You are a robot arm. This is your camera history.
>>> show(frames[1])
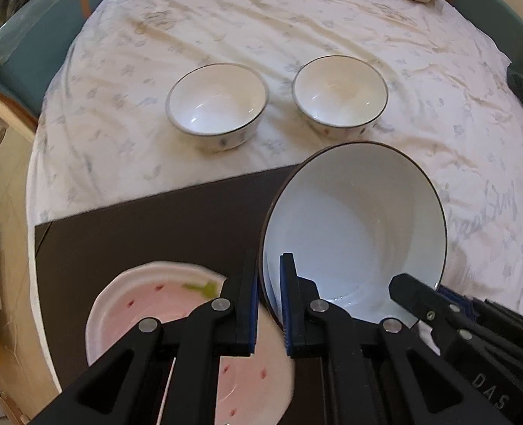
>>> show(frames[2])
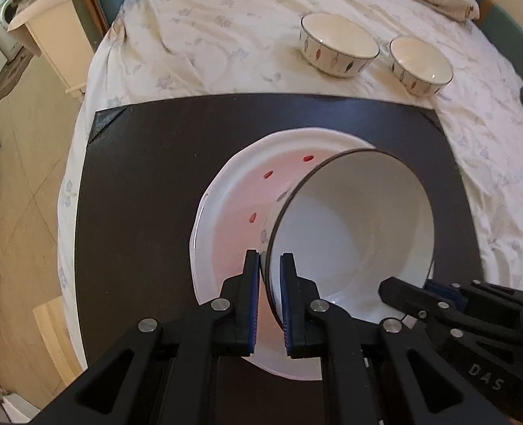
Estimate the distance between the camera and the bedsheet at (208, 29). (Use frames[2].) roughly 27.8 cm
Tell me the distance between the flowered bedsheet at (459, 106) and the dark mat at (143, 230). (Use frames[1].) roughly 53.2 cm
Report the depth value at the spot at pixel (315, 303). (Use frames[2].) roughly 7.8 cm
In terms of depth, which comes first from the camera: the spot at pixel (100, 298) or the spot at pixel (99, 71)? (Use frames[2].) the spot at pixel (100, 298)
